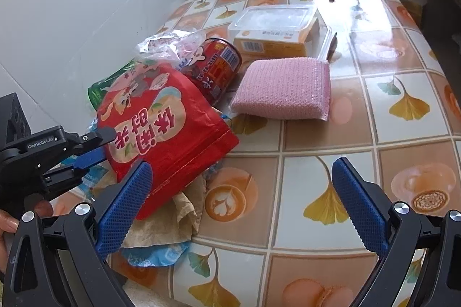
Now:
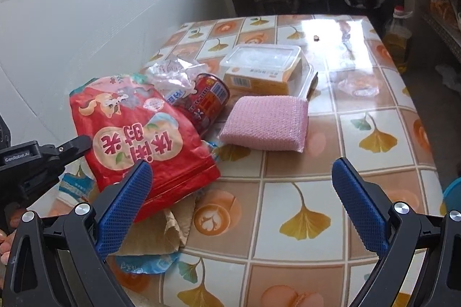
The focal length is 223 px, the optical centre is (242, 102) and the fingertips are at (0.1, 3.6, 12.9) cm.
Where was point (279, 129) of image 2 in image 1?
[298, 94]
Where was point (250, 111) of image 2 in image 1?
[264, 76]
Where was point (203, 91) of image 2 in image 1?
[212, 57]
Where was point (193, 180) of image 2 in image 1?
[201, 158]
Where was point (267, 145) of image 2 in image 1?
[285, 114]
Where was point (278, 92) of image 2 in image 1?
[295, 54]
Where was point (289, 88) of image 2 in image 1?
[307, 50]
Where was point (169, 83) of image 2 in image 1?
[174, 53]
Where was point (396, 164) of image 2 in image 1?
[430, 133]
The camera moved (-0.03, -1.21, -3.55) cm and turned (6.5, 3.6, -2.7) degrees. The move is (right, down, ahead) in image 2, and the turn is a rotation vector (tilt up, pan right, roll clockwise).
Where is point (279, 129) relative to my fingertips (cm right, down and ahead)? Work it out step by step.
In image 1: (298, 94)
Lens distortion: small
With the camera's turn undone = (298, 94) rotated by (-6.5, -3.6, 2.7) degrees = (283, 122)
Shift in y = 122 - 129 = -7 px, too small to triangulate
Estimated depth ≈ 26.3 cm
Right of the camera = (x - centre x) × depth / focal length = (279 - 242) × 26.3 / 223 = 4.4 cm
Down from the camera = (y - centre y) × depth / focal length = (129 - 102) × 26.3 / 223 = 3.2 cm
From the fingertips = (right, down, depth) - fingertips = (4.4, 3.2, 26.3) - (0.1, 3.6, 12.9) = (4.3, -0.4, 13.4) cm
Would the fingertips close on that exact spot? no
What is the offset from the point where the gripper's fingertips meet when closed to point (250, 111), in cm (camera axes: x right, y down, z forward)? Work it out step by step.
In image 1: (264, 76)
Lens distortion: small
With the camera's turn undone = (264, 76) rotated by (-6.5, -3.6, 2.7) degrees = (250, 102)
Shift in y = 102 - 111 = -9 px, too small to triangulate
Estimated depth ≈ 29.5 cm
Right of the camera = (x - centre x) × depth / focal length = (250 - 242) × 29.5 / 223 = 1.1 cm
Down from the camera = (y - centre y) × depth / focal length = (111 - 102) × 29.5 / 223 = 1.2 cm
From the fingertips = (right, down, depth) - fingertips = (1.1, 1.2, 29.5) - (0.1, 3.6, 12.9) = (1.0, -2.4, 16.6) cm
Would the fingertips close on that exact spot? no
